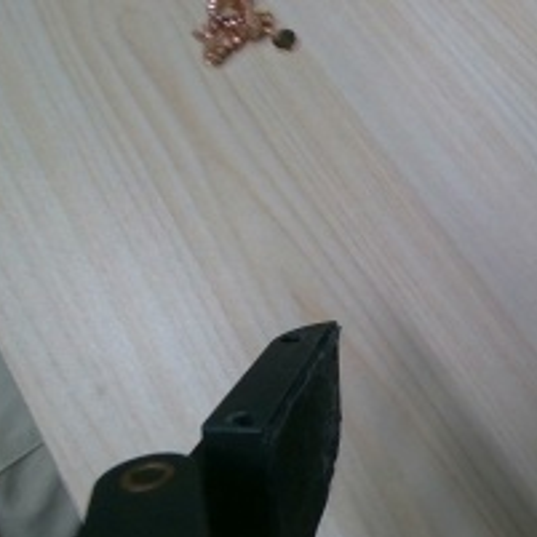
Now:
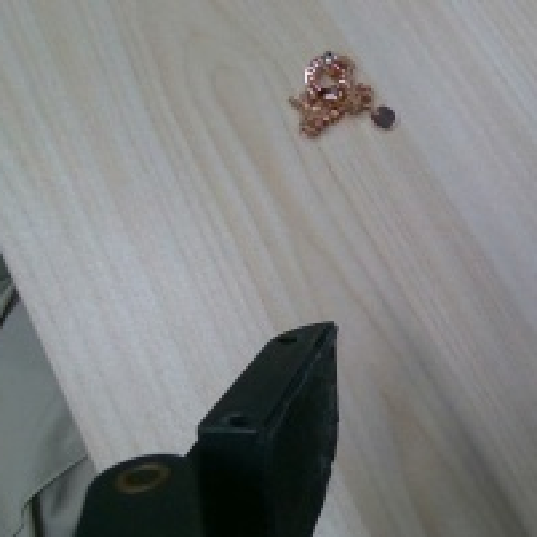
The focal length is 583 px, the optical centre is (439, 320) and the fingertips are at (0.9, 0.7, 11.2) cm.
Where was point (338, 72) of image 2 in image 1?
[238, 3]
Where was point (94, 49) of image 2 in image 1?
[4, 4]
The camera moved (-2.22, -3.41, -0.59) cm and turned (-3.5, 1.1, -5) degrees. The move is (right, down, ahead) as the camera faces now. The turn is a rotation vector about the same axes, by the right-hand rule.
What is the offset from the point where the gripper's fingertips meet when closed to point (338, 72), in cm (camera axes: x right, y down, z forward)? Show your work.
Match in image 1: (238, 3)
Lens distortion: small
Without the rotation = (238, 3) rotated by (3.5, -1.1, 5) degrees = (249, -65)
Shift in y = -65 - 72 = -137 px
Pixels from centre = -65 - 320 = -385 px
Depth = (focal length * move down - pixels from centre * move ahead) / shift = (583 * (-3.41) - (-385) * (-0.59)) / (-137) = (-1988.03 - 227.15) / (-137) = -2215.18 / (-137) = 16.2 cm
Right of the camera = (x - centre x) * depth / focal length = (338 - 439) * 16.2 / 583 = -2.8 cm
Down from the camera = (y - centre y) * depth / focal length = (72 - 320) * 16.2 / 583 = -6.9 cm
From the fingertips = (right, down, depth) - fingertips = (-2.8, -6.9, 16.2) - (0.9, 0.7, 11.2) = (-3.7, -7.6, 5.0) cm
Between the fingers? no
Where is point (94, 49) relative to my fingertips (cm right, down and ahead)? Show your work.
Match in image 1: (4, 4)
Lens distortion: small
Without the rotation = (4, 4) rotated by (3.5, -1.1, 5) degrees = (2, -89)
Shift in y = -89 - 49 = -138 px
Pixels from centre = -89 - 320 = -409 px
Depth = (focal length * move down - pixels from centre * move ahead) / shift = (583 * (-3.41) - (-409) * (-0.59)) / (-138) = (-1988.03 - 241.31) / (-138) = -2229.34 / (-138) = 16.2 cm
Right of the camera = (x - centre x) * depth / focal length = (94 - 439) * 16.2 / 583 = -9.6 cm
Down from the camera = (y - centre y) * depth / focal length = (49 - 320) * 16.2 / 583 = -7.5 cm
From the fingertips = (right, down, depth) - fingertips = (-9.6, -7.5, 16.2) - (0.9, 0.7, 11.2) = (-10.5, -8.2, 5.0) cm
Between the fingers? no
